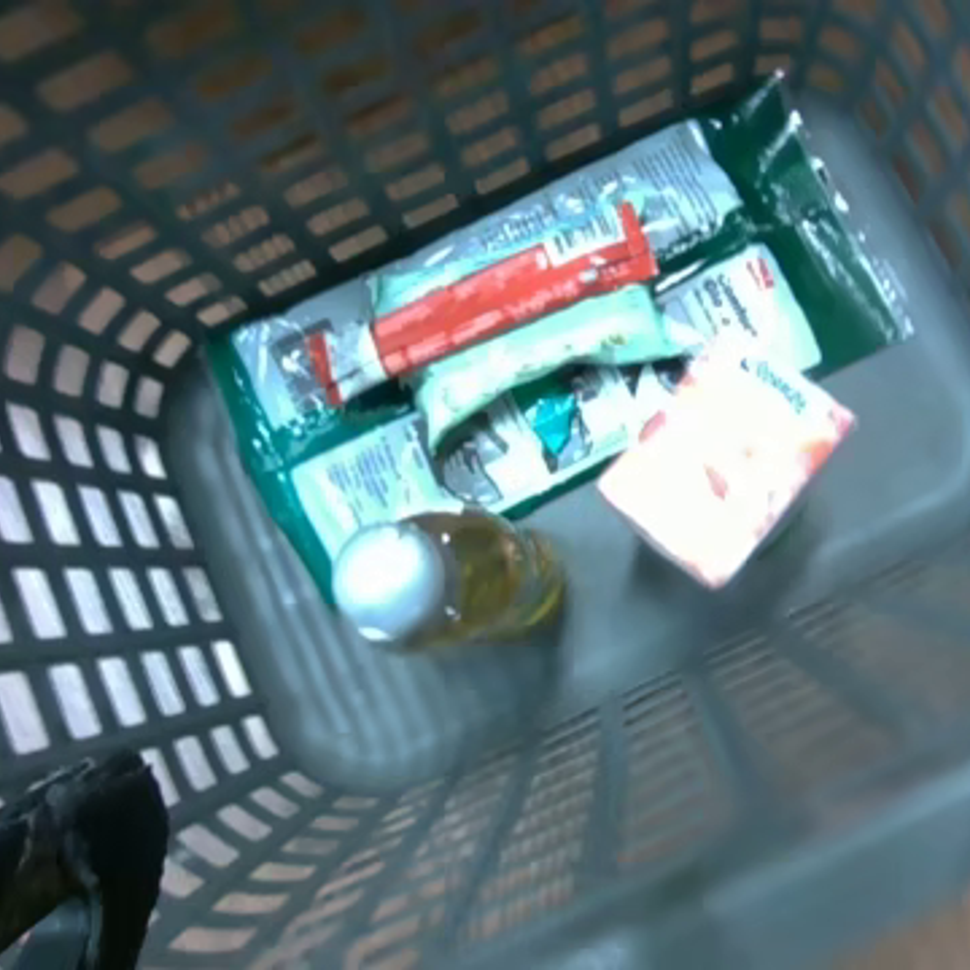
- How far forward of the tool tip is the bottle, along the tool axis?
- 0.132 m.
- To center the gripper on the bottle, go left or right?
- Left.
